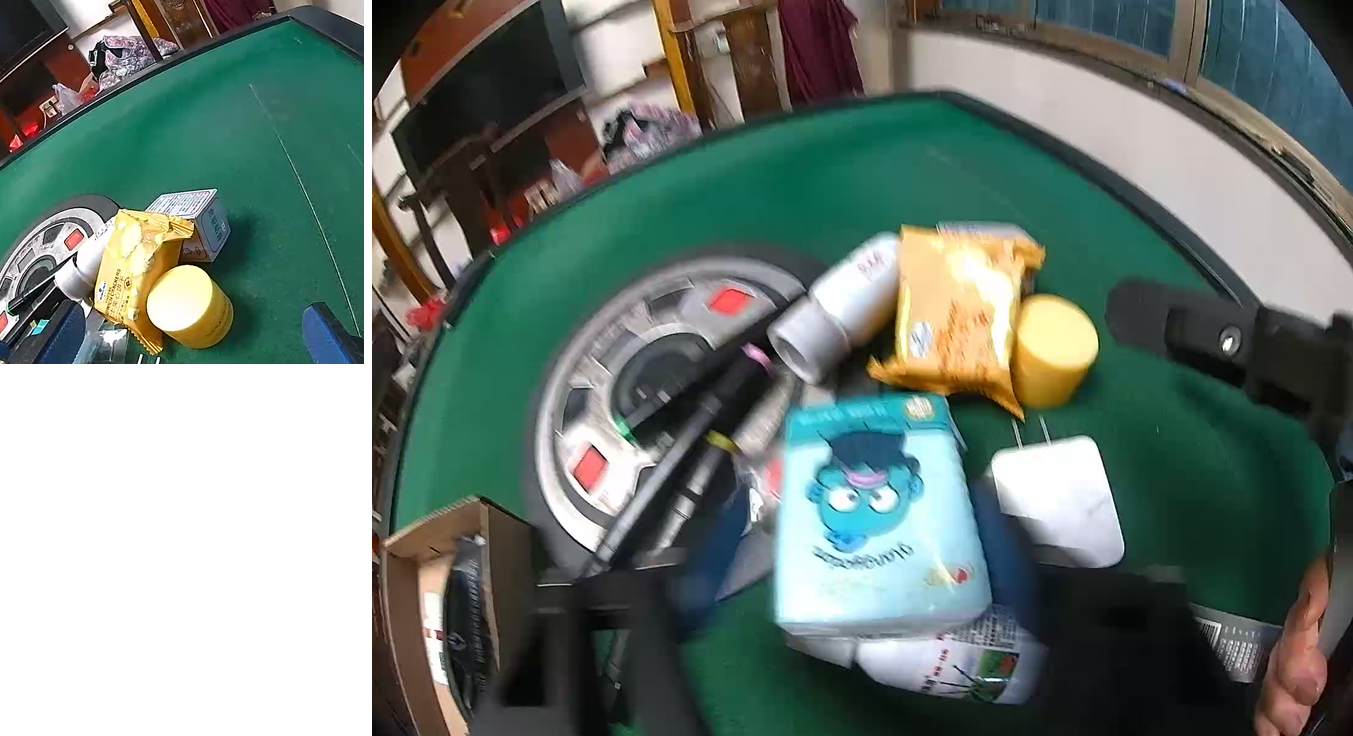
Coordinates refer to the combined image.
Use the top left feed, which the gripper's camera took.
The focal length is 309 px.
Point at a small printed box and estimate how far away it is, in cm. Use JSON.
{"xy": [198, 219], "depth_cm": 17.8}
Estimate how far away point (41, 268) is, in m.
0.289
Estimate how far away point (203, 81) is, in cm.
40.1
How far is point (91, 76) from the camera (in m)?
1.842
